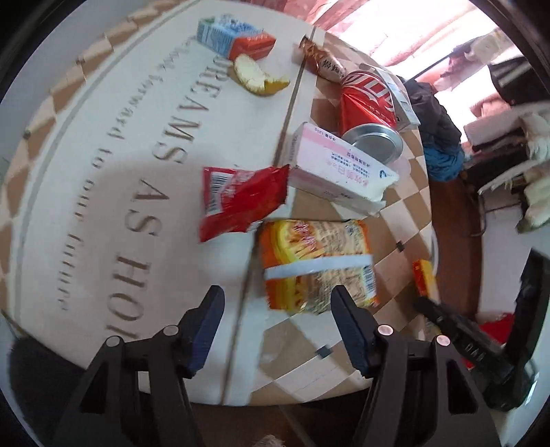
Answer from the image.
checking depth order, the red wrapper at pixel [241, 199] or the red can at pixel [368, 103] nearer the camera?
the red wrapper

Between the brown wrapper at pixel [320, 62] and the fruit peel at pixel [258, 76], how far is it?
9.9 cm

Compared with the fruit peel at pixel [258, 76], is the spot at [106, 231] closer to the camera? Yes or no?
yes

Let me check the distance from the orange noodle packet at pixel [316, 265] to the torn pink-and-white box at pixel [337, 169].
7.5 cm

In this image, is the brown wrapper at pixel [320, 62] over 40 cm away from the camera? Yes or no?
no

What is the Euclidean distance between the red wrapper at pixel [241, 199] and the red can at pixel [368, 103]?
16.6 cm

Between the torn pink-and-white box at pixel [337, 169] and the spot at [134, 354], which is nearer the lens?
the spot at [134, 354]

Could you estimate how far the orange noodle packet at pixel [316, 265] is from the camera?
14.6 cm

